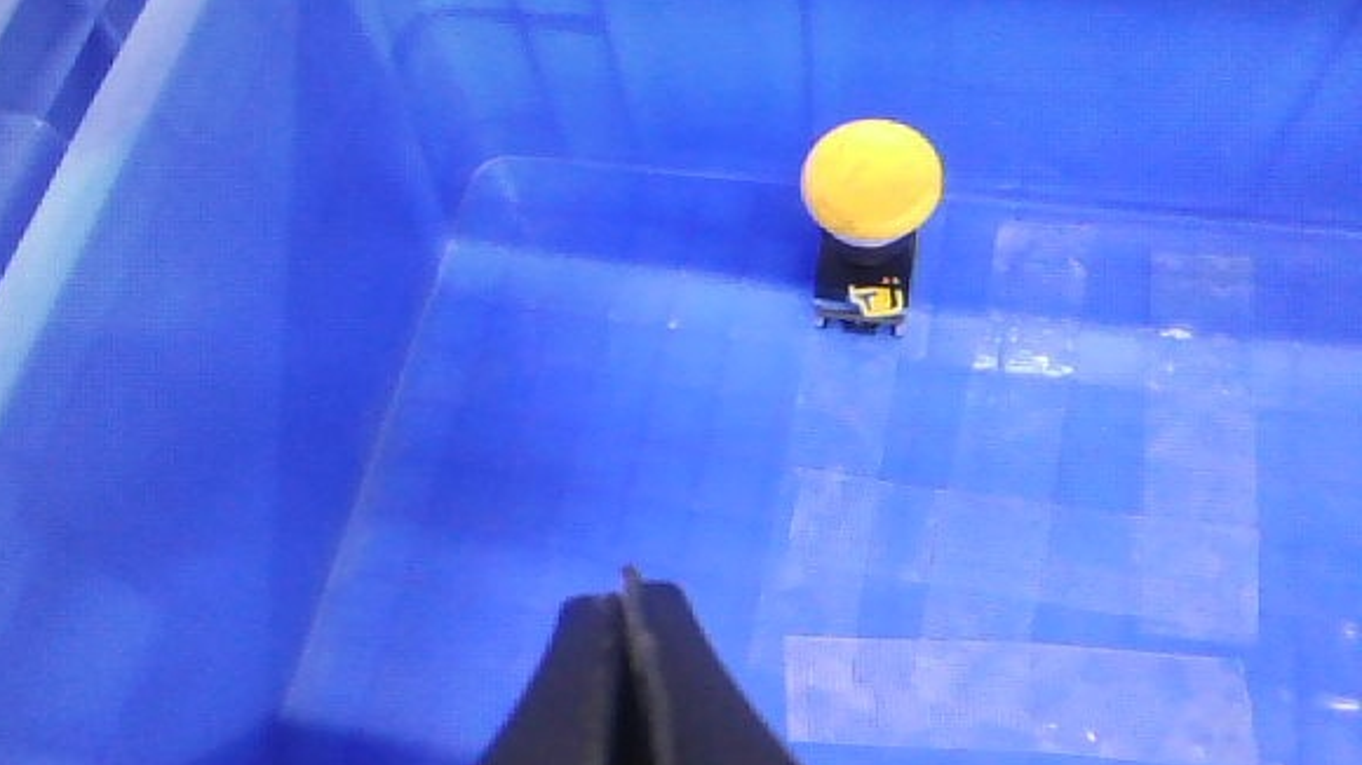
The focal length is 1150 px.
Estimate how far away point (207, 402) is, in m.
0.304
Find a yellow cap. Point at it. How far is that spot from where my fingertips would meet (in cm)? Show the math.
Where the fingertips would meet: at (633, 680), depth ≈ 11.7 cm
Yellow cap: at (874, 177), depth ≈ 32.3 cm
Forward = object depth - fingertip depth = 32.3 - 11.7 = 20.6 cm
Right of the fingertips ≈ 7.3 cm
Down from the fingertips ≈ -8.4 cm
Distance = √(forward² + right² + down²) = √(20.6² + 7.3² + (-8.4)²) = 23.4 cm
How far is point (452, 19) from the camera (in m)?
0.376
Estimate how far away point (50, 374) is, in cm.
25.0
